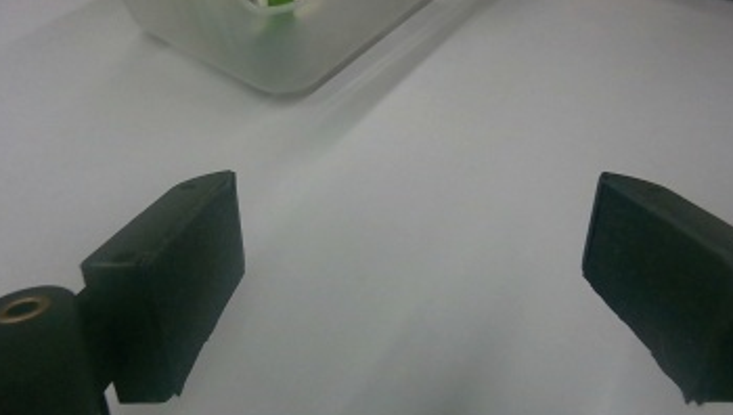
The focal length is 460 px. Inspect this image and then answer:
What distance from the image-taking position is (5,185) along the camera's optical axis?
0.662 feet

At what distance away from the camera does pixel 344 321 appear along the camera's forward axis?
15.5cm

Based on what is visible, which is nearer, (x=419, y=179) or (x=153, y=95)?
(x=419, y=179)

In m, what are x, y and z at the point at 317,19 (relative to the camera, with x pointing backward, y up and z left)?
(-0.203, 0.083, 0.022)

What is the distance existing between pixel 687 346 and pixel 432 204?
4.75 inches

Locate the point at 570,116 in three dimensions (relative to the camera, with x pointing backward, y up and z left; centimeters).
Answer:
(-21.6, 4.4, -9.9)

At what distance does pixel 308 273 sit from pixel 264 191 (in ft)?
0.149

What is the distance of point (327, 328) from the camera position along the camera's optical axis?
0.154 m

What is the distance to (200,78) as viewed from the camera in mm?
245

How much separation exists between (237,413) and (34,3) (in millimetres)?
308

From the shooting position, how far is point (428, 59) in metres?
0.248

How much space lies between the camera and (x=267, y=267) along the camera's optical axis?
0.558 feet

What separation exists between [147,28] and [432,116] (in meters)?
0.169

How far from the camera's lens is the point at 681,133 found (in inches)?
8.12

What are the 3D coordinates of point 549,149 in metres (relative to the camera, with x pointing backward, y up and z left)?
(-0.203, 0.026, -0.083)

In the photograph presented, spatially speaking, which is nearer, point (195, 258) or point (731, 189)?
point (195, 258)

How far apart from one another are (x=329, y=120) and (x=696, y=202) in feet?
0.536

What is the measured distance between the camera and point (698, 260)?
0.221ft

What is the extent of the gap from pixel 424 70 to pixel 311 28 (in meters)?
0.068

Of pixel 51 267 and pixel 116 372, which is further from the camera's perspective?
pixel 51 267

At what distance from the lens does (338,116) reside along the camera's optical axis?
221 mm

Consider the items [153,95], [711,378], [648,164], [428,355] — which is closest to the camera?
[711,378]

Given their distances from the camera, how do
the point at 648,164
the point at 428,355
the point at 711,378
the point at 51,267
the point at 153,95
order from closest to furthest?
the point at 711,378 < the point at 428,355 < the point at 51,267 < the point at 648,164 < the point at 153,95
